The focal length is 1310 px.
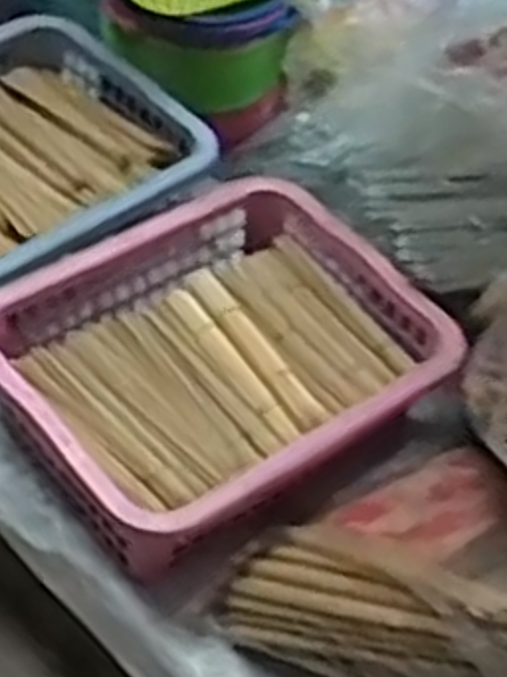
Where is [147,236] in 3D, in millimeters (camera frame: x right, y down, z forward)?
(-109, -104, 1344)

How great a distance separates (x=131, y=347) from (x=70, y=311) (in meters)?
0.078

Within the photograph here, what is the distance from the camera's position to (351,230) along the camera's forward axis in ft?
4.387

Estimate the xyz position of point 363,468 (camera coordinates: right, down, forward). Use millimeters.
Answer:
(112, 133, 1350)

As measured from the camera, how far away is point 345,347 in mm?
1310

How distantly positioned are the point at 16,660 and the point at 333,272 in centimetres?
62.7

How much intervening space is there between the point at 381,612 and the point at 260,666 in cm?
18.0

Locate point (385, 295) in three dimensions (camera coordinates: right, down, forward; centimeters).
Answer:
(13.2, -4.3, 133.2)

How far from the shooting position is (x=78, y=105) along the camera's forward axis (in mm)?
1490

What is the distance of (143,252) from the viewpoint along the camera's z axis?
4.390 feet

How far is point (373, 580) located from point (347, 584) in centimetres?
3.8

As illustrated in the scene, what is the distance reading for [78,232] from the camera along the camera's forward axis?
1304 millimetres

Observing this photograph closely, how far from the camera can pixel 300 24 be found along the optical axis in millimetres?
1442

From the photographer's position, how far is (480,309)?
1.258 metres

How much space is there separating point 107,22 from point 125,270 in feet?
1.079

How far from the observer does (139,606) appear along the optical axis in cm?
117.6

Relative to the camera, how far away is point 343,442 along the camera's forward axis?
1165 mm

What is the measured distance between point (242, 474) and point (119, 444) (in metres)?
0.117
